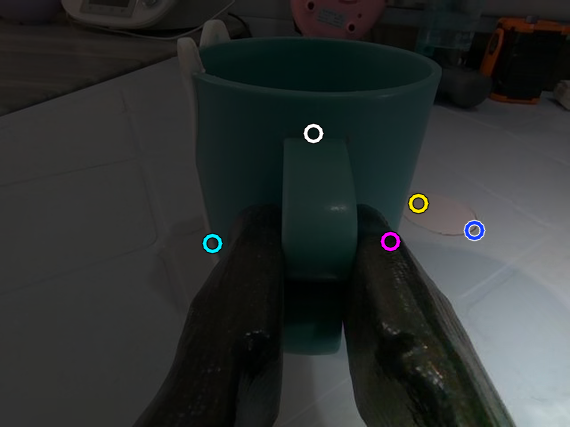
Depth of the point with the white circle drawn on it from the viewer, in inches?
Looks like 3.5 inches.
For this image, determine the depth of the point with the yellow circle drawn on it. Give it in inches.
It's about 9.0 inches away.
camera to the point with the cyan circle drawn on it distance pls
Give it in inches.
Roughly 6.0 inches from the viewpoint.
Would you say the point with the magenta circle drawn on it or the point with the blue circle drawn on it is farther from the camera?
The point with the blue circle drawn on it is deeper.
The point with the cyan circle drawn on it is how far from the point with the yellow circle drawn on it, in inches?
About 5.5 inches, straight-line.
